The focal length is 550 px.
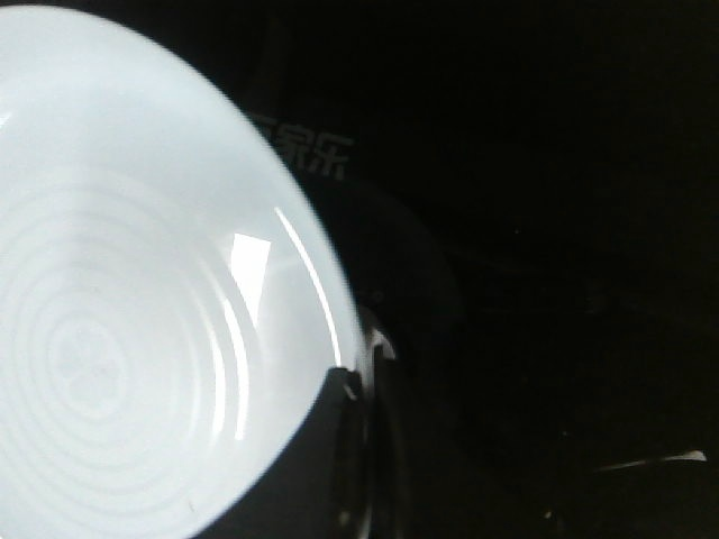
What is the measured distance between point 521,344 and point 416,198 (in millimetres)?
56

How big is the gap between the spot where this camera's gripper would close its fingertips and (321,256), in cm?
3.9

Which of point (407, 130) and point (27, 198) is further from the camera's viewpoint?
point (407, 130)

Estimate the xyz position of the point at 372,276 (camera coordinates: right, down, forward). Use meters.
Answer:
(0.005, 0.007, 0.184)

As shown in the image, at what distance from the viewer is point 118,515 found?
15.5cm

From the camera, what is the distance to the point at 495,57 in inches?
6.97

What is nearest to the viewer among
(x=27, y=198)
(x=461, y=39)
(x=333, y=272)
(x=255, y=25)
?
(x=333, y=272)

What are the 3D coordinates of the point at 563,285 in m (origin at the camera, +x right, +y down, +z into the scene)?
(0.062, 0.009, 0.166)

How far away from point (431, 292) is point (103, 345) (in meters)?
0.10

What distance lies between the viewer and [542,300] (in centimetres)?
16.8

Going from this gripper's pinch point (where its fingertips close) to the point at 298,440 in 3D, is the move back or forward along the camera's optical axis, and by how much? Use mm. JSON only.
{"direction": "back", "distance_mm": 33}

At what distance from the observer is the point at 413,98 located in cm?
18.3

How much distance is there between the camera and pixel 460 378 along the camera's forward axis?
173 mm

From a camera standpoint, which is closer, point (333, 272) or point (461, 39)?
point (333, 272)

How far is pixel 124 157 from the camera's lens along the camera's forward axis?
5.74 inches

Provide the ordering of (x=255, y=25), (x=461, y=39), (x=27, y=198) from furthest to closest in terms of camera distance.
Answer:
(x=255, y=25) > (x=461, y=39) > (x=27, y=198)

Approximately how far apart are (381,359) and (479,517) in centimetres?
5.5

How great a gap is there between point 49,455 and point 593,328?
16.2 cm

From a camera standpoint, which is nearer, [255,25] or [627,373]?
[627,373]

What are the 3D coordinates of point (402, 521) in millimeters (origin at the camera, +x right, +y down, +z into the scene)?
(5, 30, 63)

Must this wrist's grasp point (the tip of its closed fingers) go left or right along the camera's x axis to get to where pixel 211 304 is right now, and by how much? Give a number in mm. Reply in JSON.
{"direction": "left", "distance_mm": 41}

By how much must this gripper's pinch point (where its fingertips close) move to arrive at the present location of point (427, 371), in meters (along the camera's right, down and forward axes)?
(0.020, 0.005, 0.060)

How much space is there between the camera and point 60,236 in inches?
6.11

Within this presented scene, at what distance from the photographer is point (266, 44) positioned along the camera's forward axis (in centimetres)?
20.3

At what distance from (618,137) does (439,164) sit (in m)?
0.05

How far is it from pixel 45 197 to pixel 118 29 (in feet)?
0.17

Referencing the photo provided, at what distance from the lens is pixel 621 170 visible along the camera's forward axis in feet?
0.54
